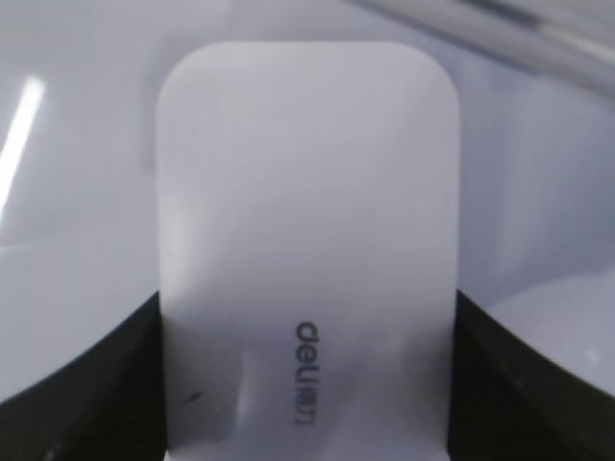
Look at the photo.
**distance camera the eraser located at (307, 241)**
3.7 in

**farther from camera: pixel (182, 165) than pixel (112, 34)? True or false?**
false

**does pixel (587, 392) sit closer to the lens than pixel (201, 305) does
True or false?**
true

